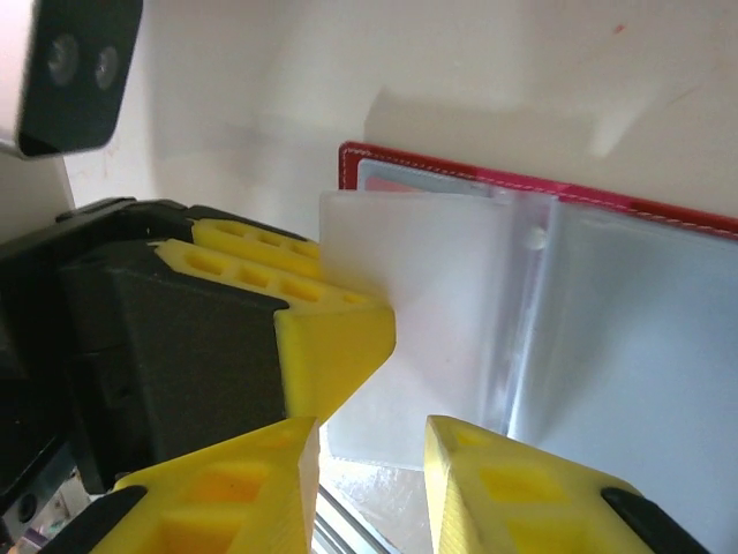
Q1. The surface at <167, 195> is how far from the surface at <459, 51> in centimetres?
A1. 25.7 centimeters

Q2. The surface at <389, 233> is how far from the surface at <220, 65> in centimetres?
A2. 15.1 centimeters

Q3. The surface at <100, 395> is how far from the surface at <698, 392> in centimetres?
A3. 13.9 centimeters

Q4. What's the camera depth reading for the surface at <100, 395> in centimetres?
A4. 10.9 centimeters

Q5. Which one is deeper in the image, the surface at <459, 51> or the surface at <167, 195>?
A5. the surface at <167, 195>

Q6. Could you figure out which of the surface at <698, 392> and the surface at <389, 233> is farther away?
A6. the surface at <389, 233>

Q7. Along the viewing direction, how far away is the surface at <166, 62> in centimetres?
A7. 26.6 centimeters

